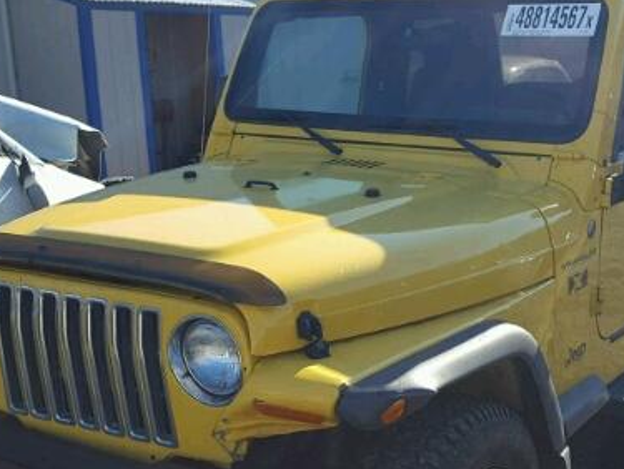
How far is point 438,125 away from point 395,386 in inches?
61.0

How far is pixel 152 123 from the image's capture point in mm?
11787

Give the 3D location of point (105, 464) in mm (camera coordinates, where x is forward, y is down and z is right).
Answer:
(2686, 612, -547)

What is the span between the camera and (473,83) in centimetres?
376

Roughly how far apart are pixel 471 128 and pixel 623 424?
1389mm

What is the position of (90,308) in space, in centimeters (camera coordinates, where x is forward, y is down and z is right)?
(270, 20, -59)

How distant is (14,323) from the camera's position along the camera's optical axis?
2.87 m

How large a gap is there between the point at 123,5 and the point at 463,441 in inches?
343

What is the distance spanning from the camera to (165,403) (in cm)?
259

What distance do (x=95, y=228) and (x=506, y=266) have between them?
4.01 ft

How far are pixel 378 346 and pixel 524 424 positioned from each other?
26.0 inches

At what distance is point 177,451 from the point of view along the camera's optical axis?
2613 mm

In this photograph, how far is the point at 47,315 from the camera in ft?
9.21

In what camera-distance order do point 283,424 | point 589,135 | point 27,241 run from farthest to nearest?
point 589,135 > point 27,241 > point 283,424

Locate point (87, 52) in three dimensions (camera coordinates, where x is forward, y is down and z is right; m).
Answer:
(10.53, -1.85, -2.28)

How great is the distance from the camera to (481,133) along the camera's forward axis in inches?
144

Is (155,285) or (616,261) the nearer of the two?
(155,285)

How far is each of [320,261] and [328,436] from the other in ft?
1.52

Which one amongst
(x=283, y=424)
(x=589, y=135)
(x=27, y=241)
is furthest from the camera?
(x=589, y=135)

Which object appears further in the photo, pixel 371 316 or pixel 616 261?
pixel 616 261

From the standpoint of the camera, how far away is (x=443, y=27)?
387cm

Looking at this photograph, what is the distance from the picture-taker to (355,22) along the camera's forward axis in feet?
13.5

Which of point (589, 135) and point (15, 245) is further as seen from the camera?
point (589, 135)
